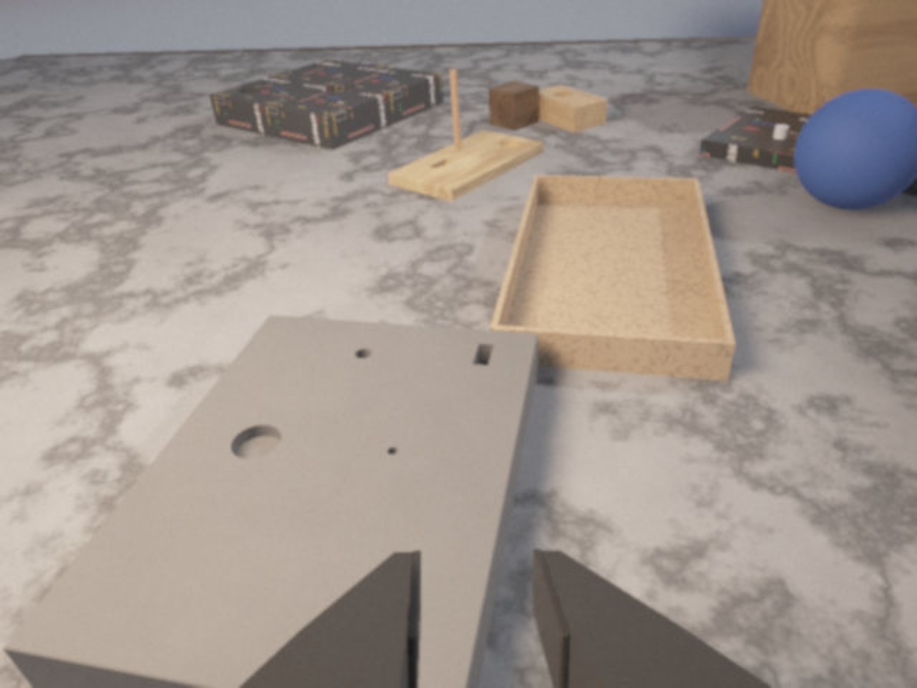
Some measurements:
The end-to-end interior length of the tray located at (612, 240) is 19 cm.
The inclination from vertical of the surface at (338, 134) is 1 deg.
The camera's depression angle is 35 deg.
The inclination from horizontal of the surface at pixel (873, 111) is 33 deg.
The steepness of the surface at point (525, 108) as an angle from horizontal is 90 deg.
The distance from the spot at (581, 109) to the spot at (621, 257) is 25 cm.
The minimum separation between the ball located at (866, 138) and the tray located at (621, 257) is 6 cm.
